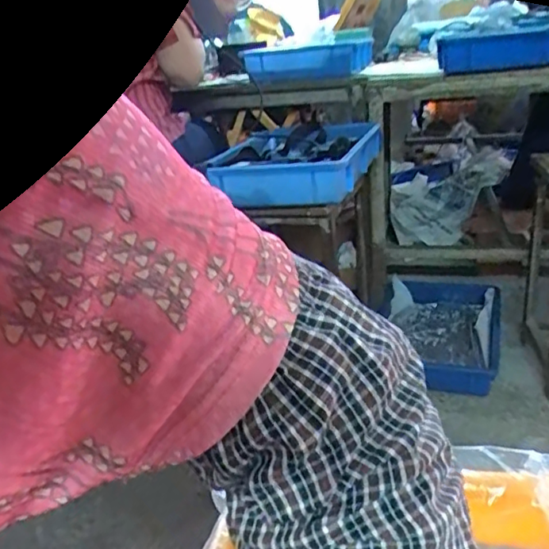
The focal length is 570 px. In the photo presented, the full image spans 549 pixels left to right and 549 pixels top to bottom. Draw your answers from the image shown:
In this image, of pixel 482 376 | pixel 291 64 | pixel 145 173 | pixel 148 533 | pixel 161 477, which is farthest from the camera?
pixel 291 64

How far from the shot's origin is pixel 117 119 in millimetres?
187

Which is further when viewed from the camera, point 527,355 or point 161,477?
point 527,355

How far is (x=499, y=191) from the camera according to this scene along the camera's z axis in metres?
1.885

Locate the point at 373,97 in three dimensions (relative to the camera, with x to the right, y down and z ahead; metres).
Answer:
(0.234, -0.419, 1.345)

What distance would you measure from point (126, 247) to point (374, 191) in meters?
1.332

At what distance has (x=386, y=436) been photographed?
0.250 meters

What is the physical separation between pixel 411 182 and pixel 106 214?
2.298m

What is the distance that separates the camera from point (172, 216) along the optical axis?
19.5cm

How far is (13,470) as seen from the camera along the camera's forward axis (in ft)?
0.605

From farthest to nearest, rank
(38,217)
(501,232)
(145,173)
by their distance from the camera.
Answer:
(501,232), (145,173), (38,217)

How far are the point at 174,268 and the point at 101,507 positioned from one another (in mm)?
998

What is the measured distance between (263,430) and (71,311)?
0.289ft

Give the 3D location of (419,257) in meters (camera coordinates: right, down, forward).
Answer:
(0.376, -0.044, 1.477)

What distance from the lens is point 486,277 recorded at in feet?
5.178

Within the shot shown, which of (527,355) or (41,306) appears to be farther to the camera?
(527,355)

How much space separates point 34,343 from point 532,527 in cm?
26.9

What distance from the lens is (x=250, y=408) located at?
0.740 ft

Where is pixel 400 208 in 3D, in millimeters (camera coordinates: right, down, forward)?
(467, -246, 2113)

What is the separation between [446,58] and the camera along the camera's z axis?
126.5 centimetres

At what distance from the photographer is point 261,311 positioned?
0.223m

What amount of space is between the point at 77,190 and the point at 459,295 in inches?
57.16

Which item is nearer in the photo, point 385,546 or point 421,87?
point 385,546
